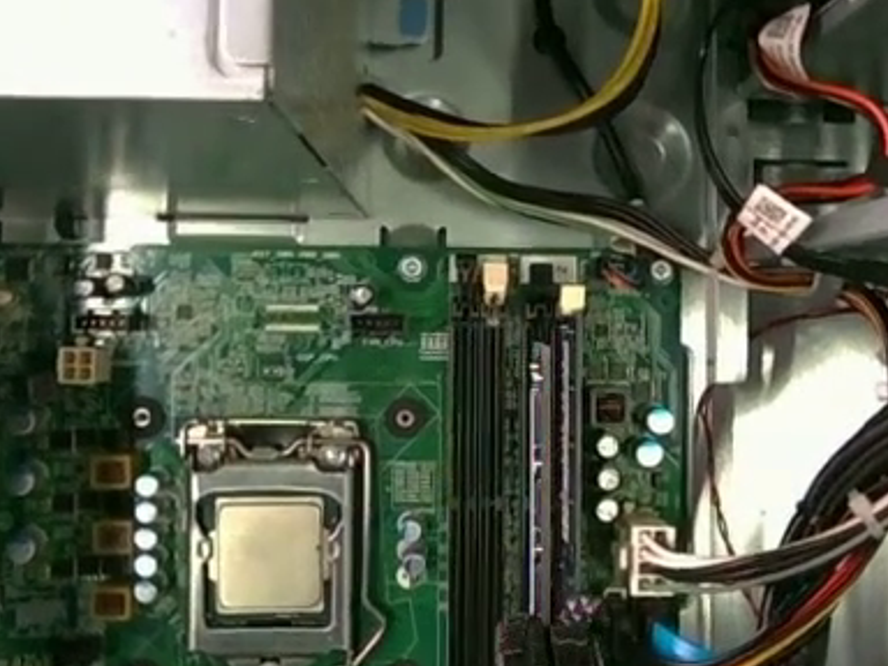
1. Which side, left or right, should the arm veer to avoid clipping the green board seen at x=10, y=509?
Right.
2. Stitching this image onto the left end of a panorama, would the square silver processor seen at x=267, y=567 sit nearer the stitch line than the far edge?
No.
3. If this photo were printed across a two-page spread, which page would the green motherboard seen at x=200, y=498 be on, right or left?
Left.
